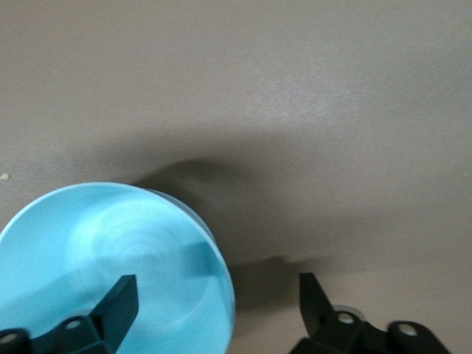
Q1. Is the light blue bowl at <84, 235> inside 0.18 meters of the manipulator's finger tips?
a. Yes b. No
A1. a

